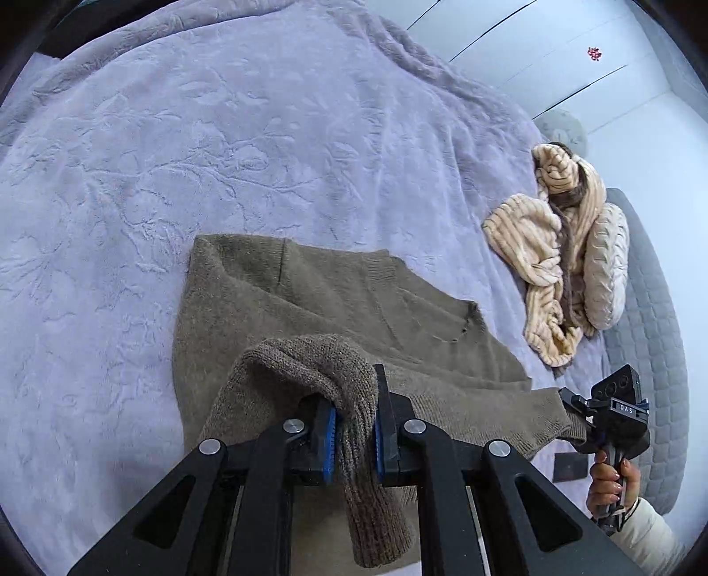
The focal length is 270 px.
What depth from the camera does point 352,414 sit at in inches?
3.24

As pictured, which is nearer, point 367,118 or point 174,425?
point 174,425

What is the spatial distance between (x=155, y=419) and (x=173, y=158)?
0.590ft

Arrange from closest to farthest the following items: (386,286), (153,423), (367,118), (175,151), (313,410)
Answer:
(313,410) → (153,423) → (175,151) → (386,286) → (367,118)

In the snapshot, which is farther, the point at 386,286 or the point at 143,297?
the point at 386,286

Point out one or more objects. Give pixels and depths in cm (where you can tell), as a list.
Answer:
- pillow (606, 265)
- lavender bedspread (199, 146): 16.5 cm
- striped cream garment (552, 262): 48.6 cm
- brown sweater (336, 305): 20.1 cm

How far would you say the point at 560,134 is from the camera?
1200 millimetres

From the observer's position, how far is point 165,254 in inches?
5.53

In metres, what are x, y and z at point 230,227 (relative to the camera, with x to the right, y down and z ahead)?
(-0.089, -0.053, 0.173)

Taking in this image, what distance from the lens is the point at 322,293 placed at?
19.6 cm

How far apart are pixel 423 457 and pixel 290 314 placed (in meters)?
0.13

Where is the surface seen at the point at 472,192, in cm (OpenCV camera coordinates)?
(21.1, -19.9, 43.4)

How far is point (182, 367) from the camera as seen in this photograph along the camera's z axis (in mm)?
124

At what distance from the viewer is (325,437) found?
0.07 m

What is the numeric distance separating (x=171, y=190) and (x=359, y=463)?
19.7 cm

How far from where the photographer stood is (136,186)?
0.13 m

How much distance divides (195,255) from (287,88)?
0.25m

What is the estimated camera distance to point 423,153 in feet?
1.22
